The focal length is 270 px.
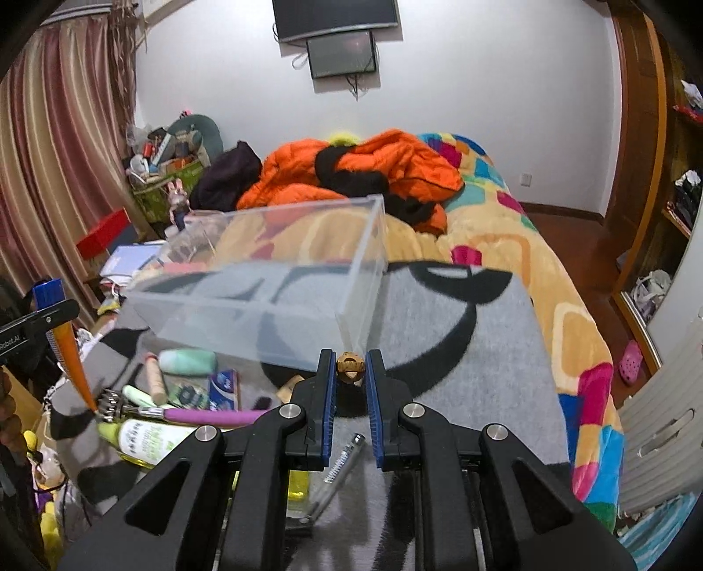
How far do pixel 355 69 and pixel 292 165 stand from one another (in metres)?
1.071

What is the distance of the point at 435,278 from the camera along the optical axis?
256 millimetres

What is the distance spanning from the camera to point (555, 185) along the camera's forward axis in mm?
1500

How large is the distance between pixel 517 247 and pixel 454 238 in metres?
0.154

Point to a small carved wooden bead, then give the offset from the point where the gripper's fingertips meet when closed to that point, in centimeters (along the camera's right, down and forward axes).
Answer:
(350,368), offset (0.1, -0.3, -1.2)

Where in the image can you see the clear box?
(273,281)

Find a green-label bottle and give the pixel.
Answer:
[145, 442]

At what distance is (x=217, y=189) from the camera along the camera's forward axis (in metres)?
0.948

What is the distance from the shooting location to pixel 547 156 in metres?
1.368

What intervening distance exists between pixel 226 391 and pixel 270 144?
1.877 meters

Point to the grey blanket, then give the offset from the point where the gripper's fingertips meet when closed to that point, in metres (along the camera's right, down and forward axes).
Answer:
(462, 352), offset (0.090, 0.010, 0.066)

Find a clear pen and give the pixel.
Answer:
(338,470)

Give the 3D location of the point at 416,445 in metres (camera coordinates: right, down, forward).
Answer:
(0.020, 0.042, 0.065)

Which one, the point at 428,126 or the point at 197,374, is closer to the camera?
the point at 197,374

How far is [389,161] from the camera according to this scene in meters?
0.678

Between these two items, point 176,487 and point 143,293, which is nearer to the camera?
point 176,487

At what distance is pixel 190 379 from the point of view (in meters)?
0.215

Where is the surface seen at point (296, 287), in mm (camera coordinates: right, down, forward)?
(-53, -4, 291)

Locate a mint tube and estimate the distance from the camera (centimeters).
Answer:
(187, 361), 21.6 centimeters

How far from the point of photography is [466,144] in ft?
2.829

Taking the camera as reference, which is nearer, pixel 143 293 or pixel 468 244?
pixel 143 293

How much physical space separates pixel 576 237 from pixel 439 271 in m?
1.929

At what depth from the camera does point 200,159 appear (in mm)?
1544
